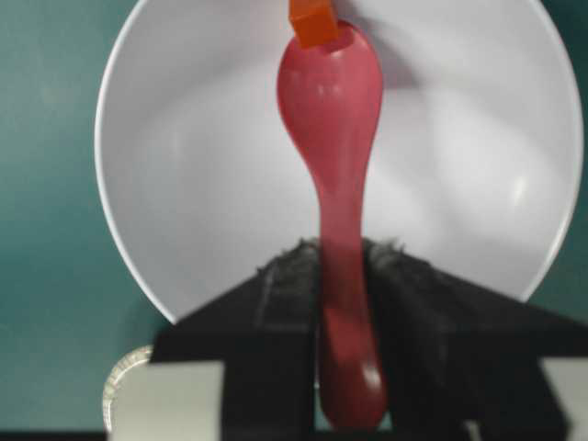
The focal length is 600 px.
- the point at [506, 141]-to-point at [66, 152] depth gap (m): 0.072
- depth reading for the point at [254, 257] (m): 0.235
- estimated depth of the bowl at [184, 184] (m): 0.223
